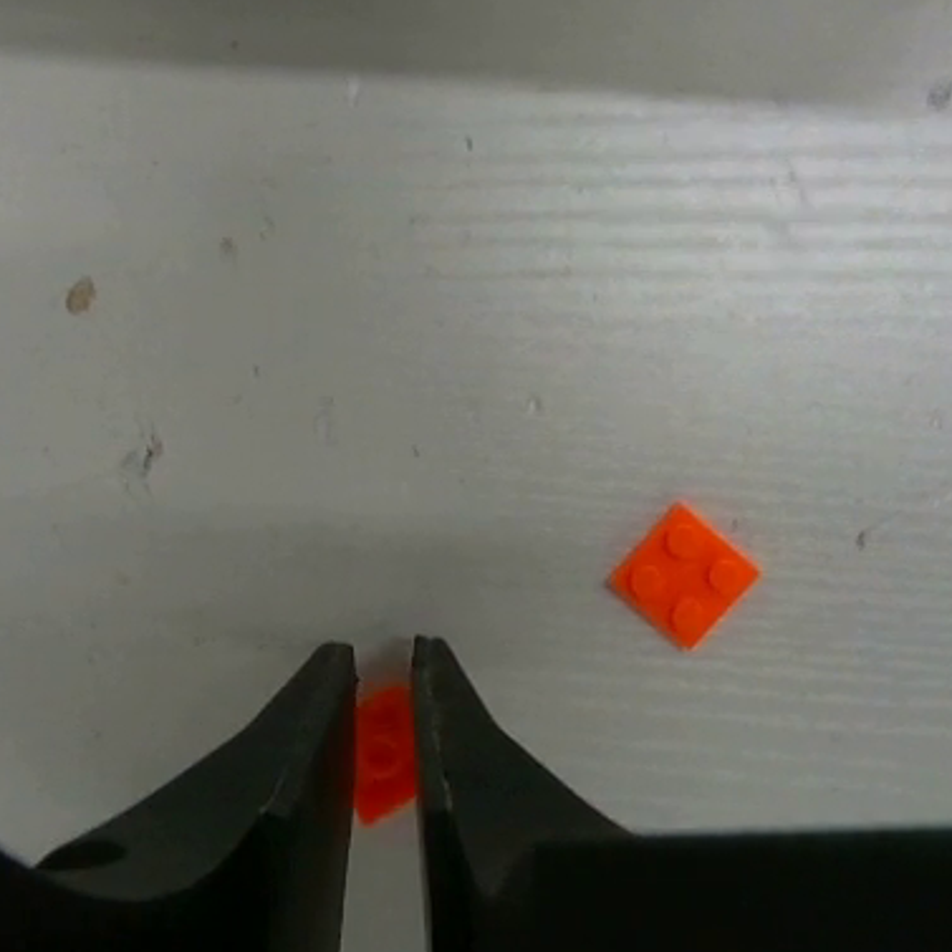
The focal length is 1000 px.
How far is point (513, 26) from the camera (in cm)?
14.4
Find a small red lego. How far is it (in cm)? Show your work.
Position in the image: (685, 577)
Edge pixels: (648, 618), (719, 536)
Apparent span = √((719 − 648)² + (618 − 536)²) = 108 px
Physical span ≈ 1.6 cm
Depth = focal length × physical span ÷ apparent span = 1000 × 1.6 ÷ 108 = 14.8 cm
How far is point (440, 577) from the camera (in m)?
0.15
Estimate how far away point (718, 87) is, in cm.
14.2
